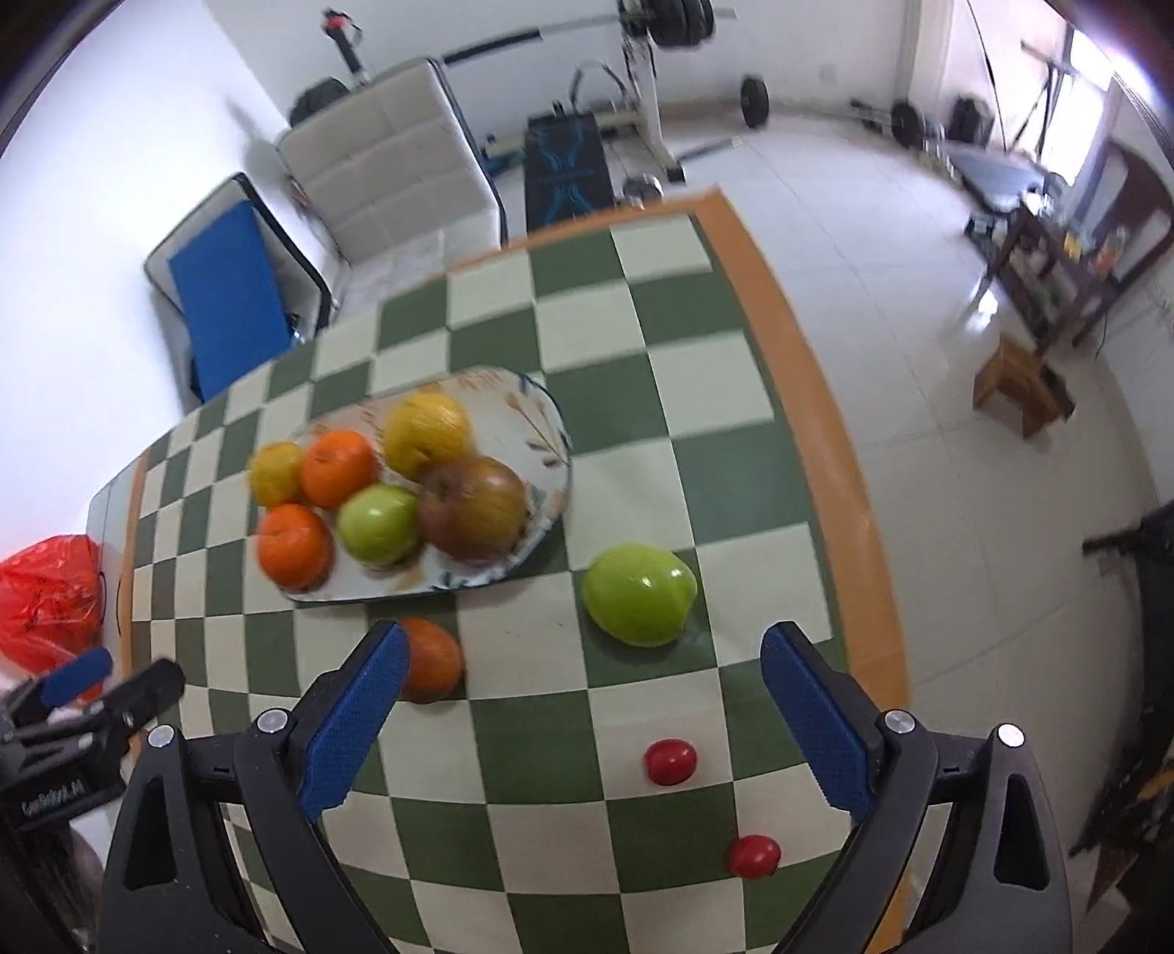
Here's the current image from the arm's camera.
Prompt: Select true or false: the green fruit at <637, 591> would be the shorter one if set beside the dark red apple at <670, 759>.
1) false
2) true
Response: 1) false

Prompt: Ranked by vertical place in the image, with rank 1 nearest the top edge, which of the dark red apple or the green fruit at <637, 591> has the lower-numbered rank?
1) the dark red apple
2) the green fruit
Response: 2) the green fruit

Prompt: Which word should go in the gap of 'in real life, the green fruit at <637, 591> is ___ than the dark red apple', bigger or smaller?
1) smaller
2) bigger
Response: 2) bigger

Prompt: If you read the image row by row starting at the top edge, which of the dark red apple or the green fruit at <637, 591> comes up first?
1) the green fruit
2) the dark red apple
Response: 1) the green fruit

